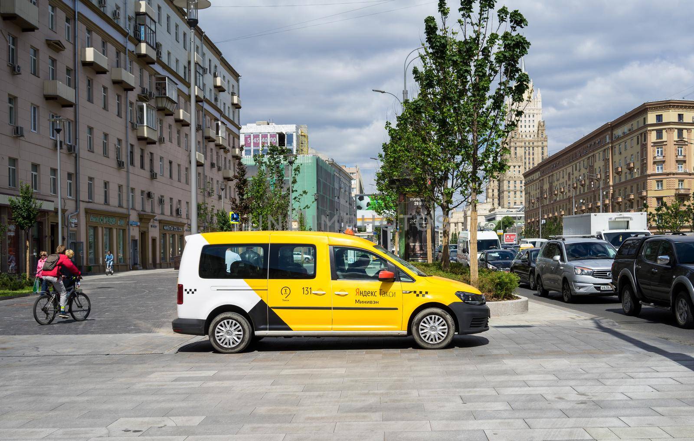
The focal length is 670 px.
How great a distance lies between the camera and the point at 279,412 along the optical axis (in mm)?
6422

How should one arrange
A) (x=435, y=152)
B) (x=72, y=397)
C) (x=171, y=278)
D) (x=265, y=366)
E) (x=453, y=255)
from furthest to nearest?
(x=453, y=255)
(x=171, y=278)
(x=435, y=152)
(x=265, y=366)
(x=72, y=397)

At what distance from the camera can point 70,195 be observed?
128 feet

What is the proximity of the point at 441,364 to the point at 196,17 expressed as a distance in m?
12.4

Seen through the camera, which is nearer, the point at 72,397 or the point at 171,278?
the point at 72,397

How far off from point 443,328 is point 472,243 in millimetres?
6819

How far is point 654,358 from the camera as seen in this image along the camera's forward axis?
29.2ft

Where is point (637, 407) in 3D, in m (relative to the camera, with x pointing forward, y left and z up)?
(6.23, -2.72, -1.75)

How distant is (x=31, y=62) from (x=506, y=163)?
90.9ft

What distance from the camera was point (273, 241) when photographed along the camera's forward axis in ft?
33.9

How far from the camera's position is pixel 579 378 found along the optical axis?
768 centimetres

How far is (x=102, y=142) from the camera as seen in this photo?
43.7 meters

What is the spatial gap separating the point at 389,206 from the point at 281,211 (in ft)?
30.3

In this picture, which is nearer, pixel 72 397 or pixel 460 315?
pixel 72 397

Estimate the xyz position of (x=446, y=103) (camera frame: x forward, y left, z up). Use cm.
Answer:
(1825, -274, 320)

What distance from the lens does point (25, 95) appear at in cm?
3444

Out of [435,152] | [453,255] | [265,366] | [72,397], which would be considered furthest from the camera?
[453,255]

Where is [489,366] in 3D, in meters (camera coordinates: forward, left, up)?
(8.70, -1.86, -1.90)

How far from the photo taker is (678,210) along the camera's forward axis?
219 ft

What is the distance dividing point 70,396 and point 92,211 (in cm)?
3633

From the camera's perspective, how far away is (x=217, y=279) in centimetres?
1029

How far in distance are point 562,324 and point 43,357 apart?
9494mm
